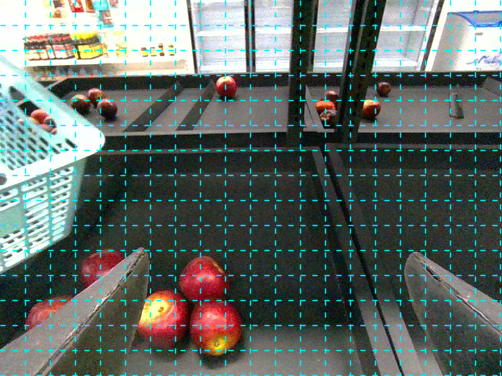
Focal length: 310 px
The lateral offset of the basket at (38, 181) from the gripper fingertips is twenty-eight centimetres left.
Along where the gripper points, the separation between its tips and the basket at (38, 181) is twenty-seven centimetres.
